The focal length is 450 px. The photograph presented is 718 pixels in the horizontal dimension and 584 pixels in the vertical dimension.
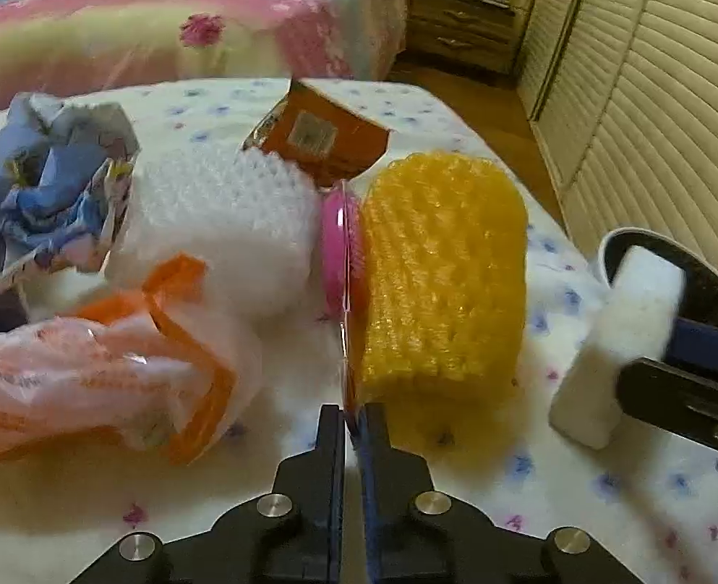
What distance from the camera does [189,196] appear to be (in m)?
0.134

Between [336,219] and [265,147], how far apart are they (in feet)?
0.168

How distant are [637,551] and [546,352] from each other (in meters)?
0.089

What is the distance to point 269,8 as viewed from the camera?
1.847 feet

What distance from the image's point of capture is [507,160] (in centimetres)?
144.2

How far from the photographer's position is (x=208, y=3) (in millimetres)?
532

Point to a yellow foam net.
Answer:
(445, 272)

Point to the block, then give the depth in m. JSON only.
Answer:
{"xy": [625, 344], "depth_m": 0.122}

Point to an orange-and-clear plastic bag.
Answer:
(74, 381)

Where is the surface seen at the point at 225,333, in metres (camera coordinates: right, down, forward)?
(-0.035, 0.011, 0.115)

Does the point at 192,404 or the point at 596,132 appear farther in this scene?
the point at 596,132

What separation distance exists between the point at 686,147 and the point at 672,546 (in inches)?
33.09

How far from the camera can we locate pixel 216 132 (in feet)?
0.837

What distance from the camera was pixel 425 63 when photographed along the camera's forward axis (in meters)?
2.070

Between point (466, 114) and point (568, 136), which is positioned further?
point (466, 114)

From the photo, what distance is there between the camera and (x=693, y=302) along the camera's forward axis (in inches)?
12.55

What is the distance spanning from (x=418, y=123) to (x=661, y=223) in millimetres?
700

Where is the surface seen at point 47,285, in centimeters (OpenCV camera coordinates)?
(-12.7, -0.4, 15.1)

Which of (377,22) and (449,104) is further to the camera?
(449,104)

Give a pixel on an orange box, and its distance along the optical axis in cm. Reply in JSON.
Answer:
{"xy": [320, 134], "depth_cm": 17.6}

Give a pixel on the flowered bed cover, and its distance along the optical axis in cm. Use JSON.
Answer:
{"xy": [16, 569], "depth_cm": 7.9}

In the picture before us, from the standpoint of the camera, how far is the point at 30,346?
85 millimetres
